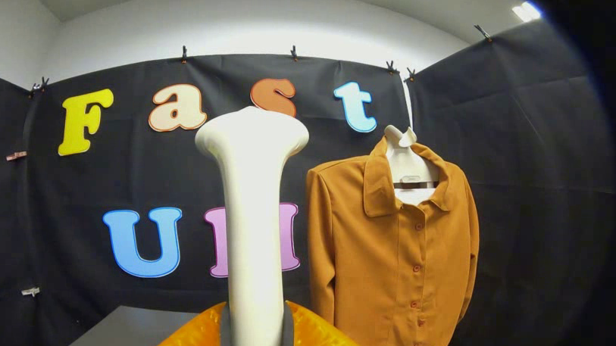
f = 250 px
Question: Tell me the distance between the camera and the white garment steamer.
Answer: 12.5 centimetres

